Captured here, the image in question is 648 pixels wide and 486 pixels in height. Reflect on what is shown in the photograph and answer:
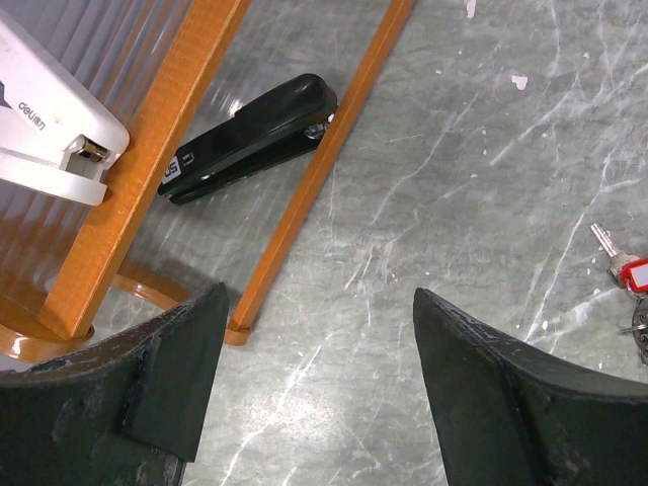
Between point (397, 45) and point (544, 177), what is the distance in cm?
15.8

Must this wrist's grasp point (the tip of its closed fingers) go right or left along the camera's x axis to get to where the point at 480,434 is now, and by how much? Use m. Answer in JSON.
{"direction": "right", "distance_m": 0.033}

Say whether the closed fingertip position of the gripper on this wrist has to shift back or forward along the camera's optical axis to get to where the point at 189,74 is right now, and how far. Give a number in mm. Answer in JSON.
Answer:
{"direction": "forward", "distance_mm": 20}

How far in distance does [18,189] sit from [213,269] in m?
0.163

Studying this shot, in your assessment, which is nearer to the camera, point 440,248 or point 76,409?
point 76,409

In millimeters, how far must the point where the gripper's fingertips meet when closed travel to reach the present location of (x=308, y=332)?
179

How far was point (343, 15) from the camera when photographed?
0.327 meters

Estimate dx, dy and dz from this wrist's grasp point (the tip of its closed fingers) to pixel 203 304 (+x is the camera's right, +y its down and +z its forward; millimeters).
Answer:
(-38, -1, -27)

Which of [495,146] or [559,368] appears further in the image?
[495,146]

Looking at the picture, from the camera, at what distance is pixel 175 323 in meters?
0.103

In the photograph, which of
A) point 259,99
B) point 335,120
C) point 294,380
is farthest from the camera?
point 294,380

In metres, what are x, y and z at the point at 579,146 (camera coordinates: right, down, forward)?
(0.198, -0.077, 0.303)

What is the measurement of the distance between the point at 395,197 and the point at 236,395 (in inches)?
8.12

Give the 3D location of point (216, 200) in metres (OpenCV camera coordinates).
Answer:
(-0.089, -0.037, 0.331)

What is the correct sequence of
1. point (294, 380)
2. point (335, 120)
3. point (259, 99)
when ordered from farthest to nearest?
point (294, 380) > point (335, 120) > point (259, 99)

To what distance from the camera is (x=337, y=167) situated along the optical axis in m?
0.323

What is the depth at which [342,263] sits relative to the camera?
0.319 m

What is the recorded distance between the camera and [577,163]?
0.303 m

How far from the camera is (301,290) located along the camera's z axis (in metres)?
0.322

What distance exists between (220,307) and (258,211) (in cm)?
19.3

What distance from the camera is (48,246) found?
17.8 cm

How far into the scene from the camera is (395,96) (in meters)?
0.320

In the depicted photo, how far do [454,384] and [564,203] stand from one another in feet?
0.856

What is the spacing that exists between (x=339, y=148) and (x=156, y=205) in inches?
6.37

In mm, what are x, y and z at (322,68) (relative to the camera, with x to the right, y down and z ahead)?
(-1, -147, 327)

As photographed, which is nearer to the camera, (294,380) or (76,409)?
(76,409)

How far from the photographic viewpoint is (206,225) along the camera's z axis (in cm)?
33.2
